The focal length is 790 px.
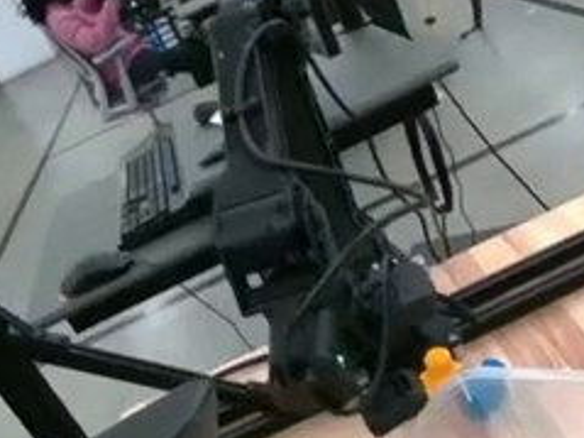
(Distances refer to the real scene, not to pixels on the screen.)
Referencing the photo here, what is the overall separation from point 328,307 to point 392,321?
0.310 ft

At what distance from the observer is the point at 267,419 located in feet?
2.825

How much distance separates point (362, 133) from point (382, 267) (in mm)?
627

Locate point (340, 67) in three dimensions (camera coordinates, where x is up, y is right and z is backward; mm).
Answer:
(279, 93, -1498)

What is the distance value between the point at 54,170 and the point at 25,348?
4.204 metres

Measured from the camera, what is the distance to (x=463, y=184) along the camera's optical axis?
3.087 meters

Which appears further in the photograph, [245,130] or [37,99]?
[37,99]

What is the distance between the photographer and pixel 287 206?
57.7 centimetres

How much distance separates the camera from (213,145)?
1447 millimetres

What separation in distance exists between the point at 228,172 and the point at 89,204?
1074 mm

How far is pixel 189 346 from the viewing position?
2.857 m

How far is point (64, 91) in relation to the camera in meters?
5.789

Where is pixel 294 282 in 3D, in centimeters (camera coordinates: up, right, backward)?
(-4.8, 0.2, -58.8)

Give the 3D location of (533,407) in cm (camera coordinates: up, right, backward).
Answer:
(-13.9, 17.9, -57.1)

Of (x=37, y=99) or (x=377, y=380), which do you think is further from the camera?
(x=37, y=99)

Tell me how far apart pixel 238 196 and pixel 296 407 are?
0.165 metres

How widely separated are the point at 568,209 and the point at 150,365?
0.547m

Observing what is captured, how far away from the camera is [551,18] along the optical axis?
171.77 inches

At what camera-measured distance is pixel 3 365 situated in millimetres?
789

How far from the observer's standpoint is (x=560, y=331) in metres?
0.804
